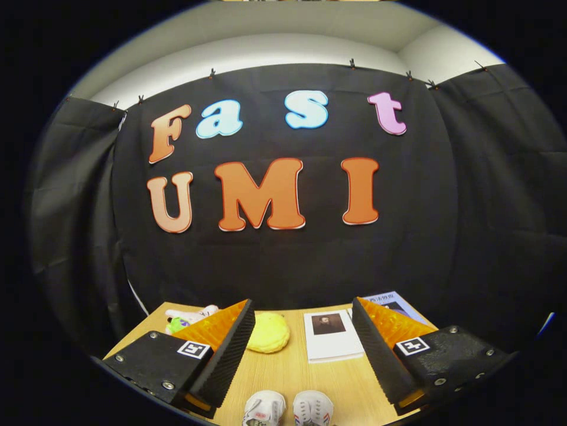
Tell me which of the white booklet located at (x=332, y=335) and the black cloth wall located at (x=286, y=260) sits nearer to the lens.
The white booklet.

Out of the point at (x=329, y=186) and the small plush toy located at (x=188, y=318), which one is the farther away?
The point at (x=329, y=186).

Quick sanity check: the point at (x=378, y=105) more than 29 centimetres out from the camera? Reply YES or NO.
YES.

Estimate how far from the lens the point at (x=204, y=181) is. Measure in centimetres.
Approximately 72.2 centimetres.

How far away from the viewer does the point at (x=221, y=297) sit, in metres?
Approximately 0.747 metres.

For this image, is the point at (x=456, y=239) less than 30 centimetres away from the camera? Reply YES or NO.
NO.

